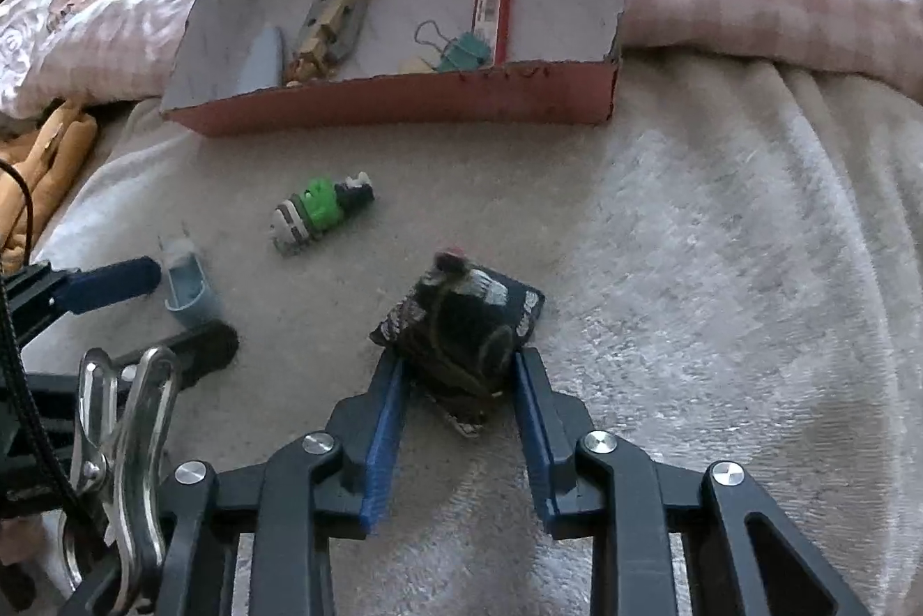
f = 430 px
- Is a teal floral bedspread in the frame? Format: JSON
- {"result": false}
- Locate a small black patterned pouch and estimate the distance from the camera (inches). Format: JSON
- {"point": [465, 325], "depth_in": 4.2}
